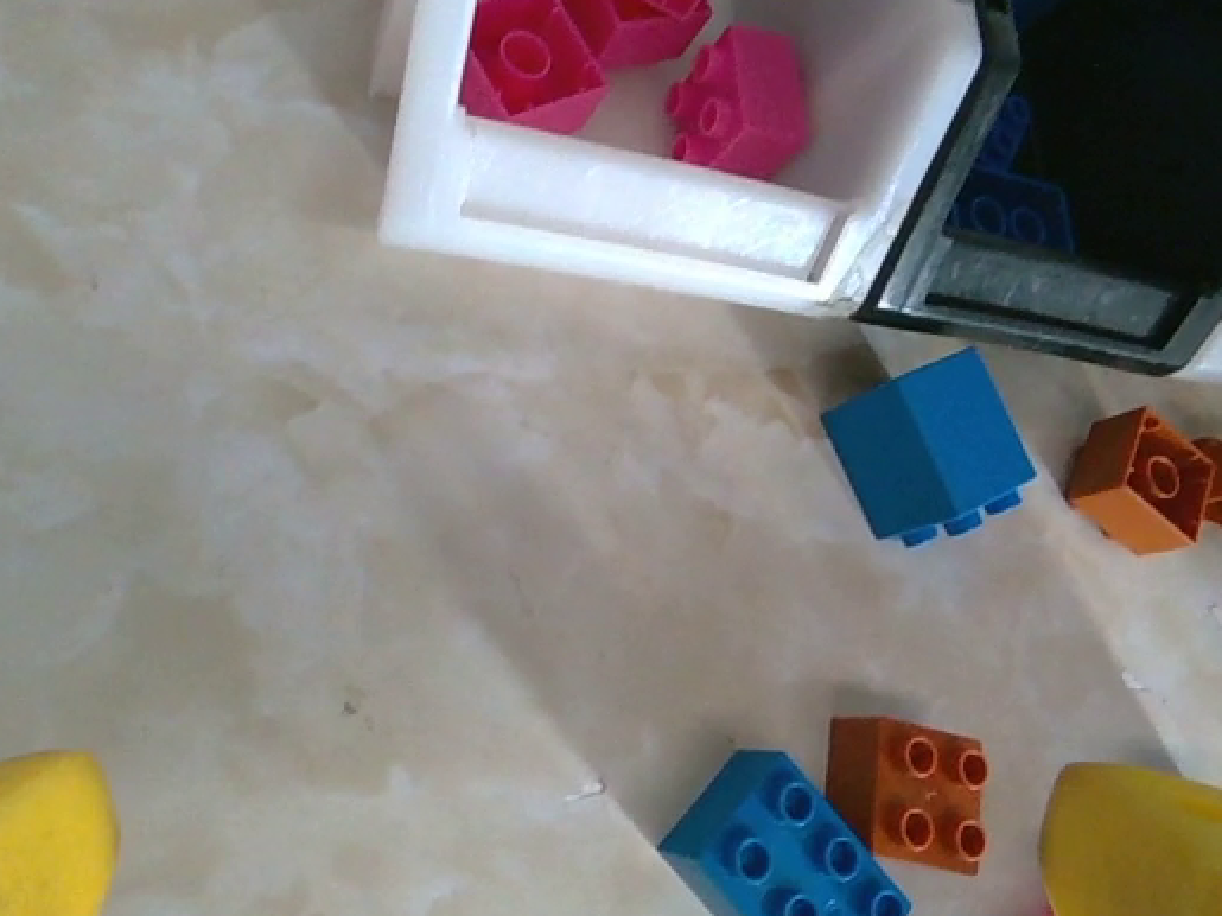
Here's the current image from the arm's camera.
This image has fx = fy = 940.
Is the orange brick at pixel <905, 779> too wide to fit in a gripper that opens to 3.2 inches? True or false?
false
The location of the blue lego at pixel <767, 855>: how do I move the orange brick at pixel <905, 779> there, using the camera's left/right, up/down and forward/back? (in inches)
1.4 inches to the left, 0.3 inches down and 0.8 inches back
